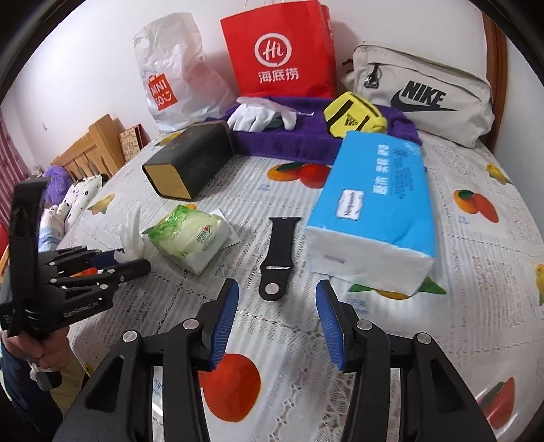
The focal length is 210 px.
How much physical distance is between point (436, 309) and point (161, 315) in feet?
0.76

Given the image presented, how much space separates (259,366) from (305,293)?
0.07 metres

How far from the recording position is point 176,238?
0.17 metres

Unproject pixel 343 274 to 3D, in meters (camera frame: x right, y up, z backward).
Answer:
(0.050, -0.033, -0.149)

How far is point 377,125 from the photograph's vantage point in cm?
21.2

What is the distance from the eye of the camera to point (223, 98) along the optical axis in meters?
0.43

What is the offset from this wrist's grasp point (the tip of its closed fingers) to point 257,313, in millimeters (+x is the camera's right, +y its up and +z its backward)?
(-15, -26, -19)

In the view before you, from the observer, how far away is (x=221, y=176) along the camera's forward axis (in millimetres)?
281

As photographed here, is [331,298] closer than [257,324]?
Yes

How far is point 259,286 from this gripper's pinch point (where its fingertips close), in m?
0.03

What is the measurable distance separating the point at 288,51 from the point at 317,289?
453 mm

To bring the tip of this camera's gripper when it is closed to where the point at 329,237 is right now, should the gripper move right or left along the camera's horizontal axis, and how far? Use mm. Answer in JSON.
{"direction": "right", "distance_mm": 32}

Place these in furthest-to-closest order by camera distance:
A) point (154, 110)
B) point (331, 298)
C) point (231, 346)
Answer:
1. point (154, 110)
2. point (231, 346)
3. point (331, 298)

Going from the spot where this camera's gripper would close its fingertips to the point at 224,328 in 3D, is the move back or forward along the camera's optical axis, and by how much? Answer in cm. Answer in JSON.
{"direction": "back", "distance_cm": 4.4}

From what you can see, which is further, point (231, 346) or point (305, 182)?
point (305, 182)

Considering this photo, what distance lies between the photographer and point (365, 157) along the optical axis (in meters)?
0.16

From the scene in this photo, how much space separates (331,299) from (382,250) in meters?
0.04

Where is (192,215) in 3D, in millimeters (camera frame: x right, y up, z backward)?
(-80, 16, -188)

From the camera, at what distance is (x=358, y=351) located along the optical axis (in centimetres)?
6.5

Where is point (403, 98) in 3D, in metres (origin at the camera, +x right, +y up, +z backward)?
(0.244, 0.256, -0.288)

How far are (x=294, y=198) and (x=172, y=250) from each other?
0.452ft

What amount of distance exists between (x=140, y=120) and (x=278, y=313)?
3.109 ft

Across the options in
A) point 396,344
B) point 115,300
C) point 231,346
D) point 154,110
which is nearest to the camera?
point 396,344

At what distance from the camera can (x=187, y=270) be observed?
18.3 cm

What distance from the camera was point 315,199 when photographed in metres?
0.22

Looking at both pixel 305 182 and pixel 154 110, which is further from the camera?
pixel 154 110

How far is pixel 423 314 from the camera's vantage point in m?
0.12
